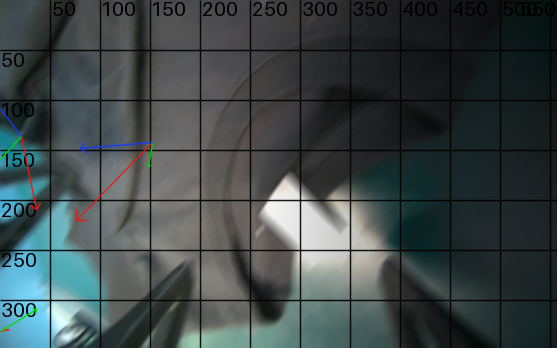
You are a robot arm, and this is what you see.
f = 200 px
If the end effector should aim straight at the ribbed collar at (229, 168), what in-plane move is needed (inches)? 1.3 left, 0.9 up
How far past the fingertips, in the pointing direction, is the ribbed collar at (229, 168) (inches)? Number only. 2.6
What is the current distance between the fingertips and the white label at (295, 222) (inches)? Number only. 1.5
